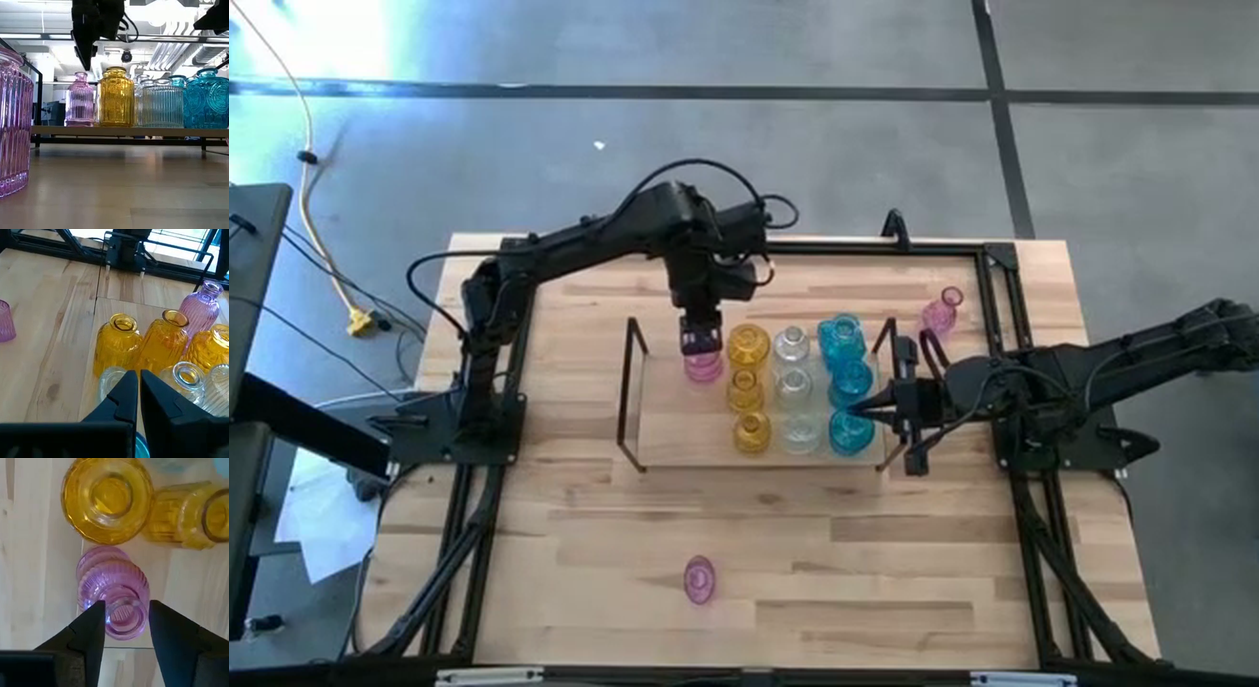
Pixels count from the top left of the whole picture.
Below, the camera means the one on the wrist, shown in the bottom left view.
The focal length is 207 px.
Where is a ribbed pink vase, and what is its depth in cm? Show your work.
Location: (111, 579)
Endpoints: (77, 593), (149, 593)
Span in pixels = 149 - 77 = 72 px
Physical span ≈ 5.5 cm
Distance = focal length * physical span / span in pixels = 207 * 5.5 / 72 = 15.8 cm
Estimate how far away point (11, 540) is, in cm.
26.9
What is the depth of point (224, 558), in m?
0.268
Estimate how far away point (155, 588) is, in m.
0.265
